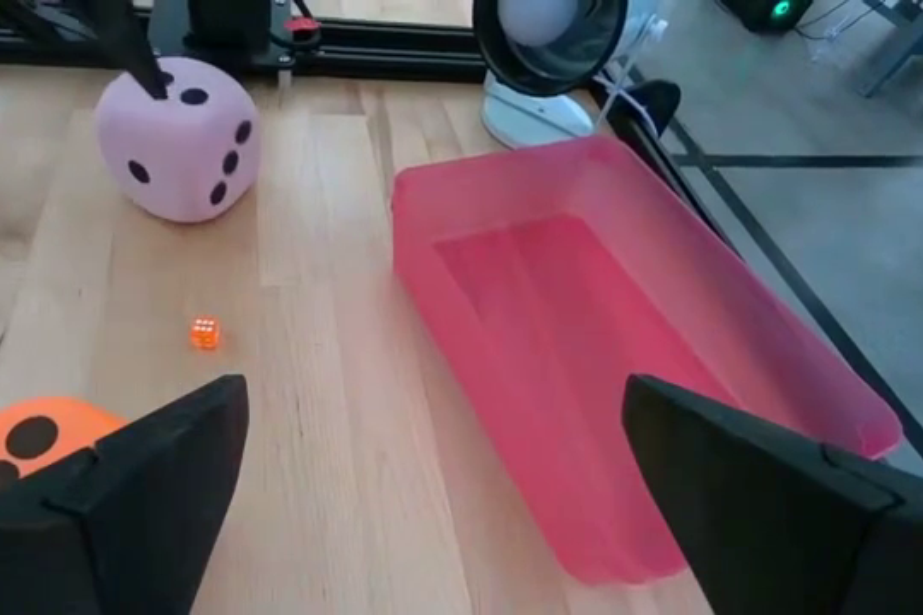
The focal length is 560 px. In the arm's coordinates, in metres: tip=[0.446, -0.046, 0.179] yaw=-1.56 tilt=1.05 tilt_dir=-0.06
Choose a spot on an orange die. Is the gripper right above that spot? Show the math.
Orange die: pixel (205, 327)
Going straight down, the gripper lands at: (363, 604)
Gap right in the image ≈ -0.097 m
Gap up in the image ≈ 0.138 m
Image right, in the arm's axes = (cos(yaw), sin(yaw)) = (cos(-1.56), sin(-1.56)) = (0.011, -1.000)
Image up, in the arm's axes = (-sin(yaw), cos(yaw)) = (1.000, 0.011)
Move = gap right × image right + gap up × image up = -0.097 × (0.011, -1.000) + 0.138 × (1.000, 0.011) = (0.137, 0.099) m
Target = tip + move = (0.446, -0.046) + (0.137, 0.099) = (0.583, 0.053) m
Length of the move = √(0.137² + 0.099²) = 0.169 m
Lined up (within 0.02 m)? 0.169 ≥ 0.02, so no
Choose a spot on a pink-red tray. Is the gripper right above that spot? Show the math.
Pink-red tray: pixel (582, 289)
Going straight down, the gripper lands at: (363, 604)
Gap right in the image ≈ 0.149 m
Gap up in the image ≈ 0.204 m
Image right, in the arm's axes = (cos(yaw), sin(yaw)) = (cos(-1.56), sin(-1.56)) = (0.011, -1.000)
Image up, in the arm's axes = (-sin(yaw), cos(yaw)) = (1.000, 0.011)
Move = gap right × image right + gap up × image up = 0.149 × (0.011, -1.000) + 0.204 × (1.000, 0.011) = (0.206, -0.147) m
Target = tip + move = (0.446, -0.046) + (0.206, -0.147) = (0.652, -0.193) m
Length of the move = √(0.206² + (-0.147)²) = 0.253 m
Lined up (within 0.02 m)? 0.253 ≥ 0.02, so no
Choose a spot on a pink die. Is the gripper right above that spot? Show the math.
Pink die: pixel (178, 142)
Going straight down, the gripper lands at: (363, 604)
Gap right in the image ≈ -0.125 m
Gap up in the image ≈ 0.229 m
Image right, in the arm's axes = (cos(yaw), sin(yaw)) = (cos(-1.56), sin(-1.56)) = (0.011, -1.000)
Image up, in the arm's axes = (-sin(yaw), cos(yaw)) = (1.000, 0.011)
Move = gap right × image right + gap up × image up = -0.125 × (0.011, -1.000) + 0.229 × (1.000, 0.011) = (0.228, 0.128) m
Target = tip + move = (0.446, -0.046) + (0.228, 0.128) = (0.674, 0.082) m
Length of the move = √(0.228² + 0.128²) = 0.261 m
Lined up (within 0.02 m)? 0.261 ≥ 0.02, so no
